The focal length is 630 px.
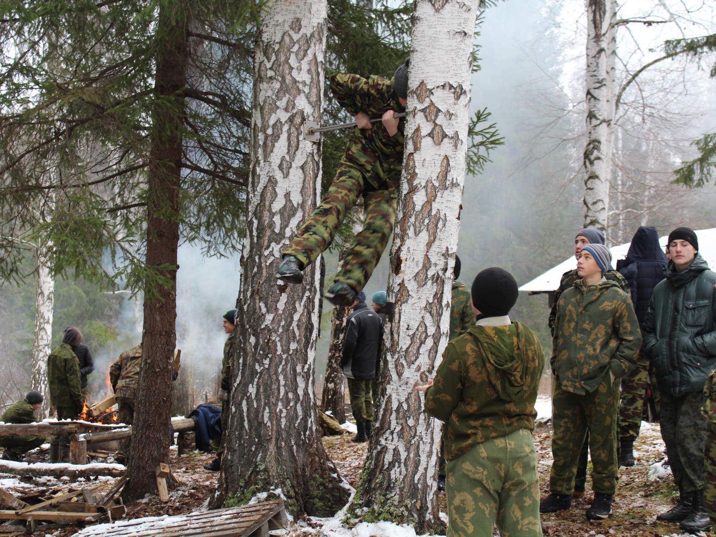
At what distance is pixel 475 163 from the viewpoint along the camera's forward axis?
25.9 feet

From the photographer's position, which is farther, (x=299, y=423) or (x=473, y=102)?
(x=473, y=102)

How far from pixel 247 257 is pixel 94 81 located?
3.00 metres

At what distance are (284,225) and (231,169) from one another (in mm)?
2649

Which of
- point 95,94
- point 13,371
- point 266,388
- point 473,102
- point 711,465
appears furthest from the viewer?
point 473,102

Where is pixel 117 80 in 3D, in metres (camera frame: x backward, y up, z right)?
(-6.21, 1.88, -2.40)

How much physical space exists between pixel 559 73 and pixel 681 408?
120 feet

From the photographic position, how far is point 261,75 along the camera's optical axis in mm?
5029

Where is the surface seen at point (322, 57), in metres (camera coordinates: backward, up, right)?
(-5.14, 1.73, -0.29)

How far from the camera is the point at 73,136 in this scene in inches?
254

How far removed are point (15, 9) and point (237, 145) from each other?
267 centimetres

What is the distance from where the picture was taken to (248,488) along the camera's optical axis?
14.9 ft

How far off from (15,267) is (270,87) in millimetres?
4075

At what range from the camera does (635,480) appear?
5917 millimetres

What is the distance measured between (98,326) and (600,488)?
899 inches

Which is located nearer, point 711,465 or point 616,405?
point 711,465

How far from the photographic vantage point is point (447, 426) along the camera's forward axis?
3.13 meters

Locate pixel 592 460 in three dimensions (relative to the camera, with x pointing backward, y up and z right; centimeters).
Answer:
(-467, -142, 173)

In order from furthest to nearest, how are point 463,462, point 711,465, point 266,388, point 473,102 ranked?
point 473,102
point 266,388
point 711,465
point 463,462

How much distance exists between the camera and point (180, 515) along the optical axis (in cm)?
484

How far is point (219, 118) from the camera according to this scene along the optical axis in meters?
7.26

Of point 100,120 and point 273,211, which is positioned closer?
point 273,211

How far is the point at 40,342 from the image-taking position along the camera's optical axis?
15726 millimetres
